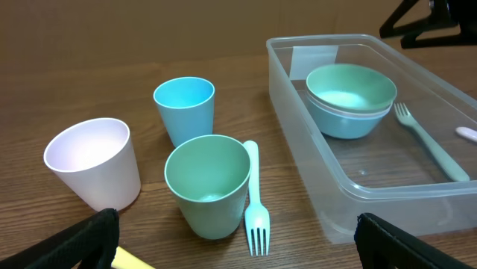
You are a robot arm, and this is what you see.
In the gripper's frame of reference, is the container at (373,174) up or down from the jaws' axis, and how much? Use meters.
Down 0.107 m.
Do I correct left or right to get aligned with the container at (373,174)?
Right.
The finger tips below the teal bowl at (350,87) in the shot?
Yes.
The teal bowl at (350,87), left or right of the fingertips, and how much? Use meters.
Right 0.182 m.
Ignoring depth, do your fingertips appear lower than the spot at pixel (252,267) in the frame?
No.
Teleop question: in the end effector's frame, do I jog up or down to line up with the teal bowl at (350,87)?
Down.
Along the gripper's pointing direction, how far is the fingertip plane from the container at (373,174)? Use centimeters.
18.3 cm.
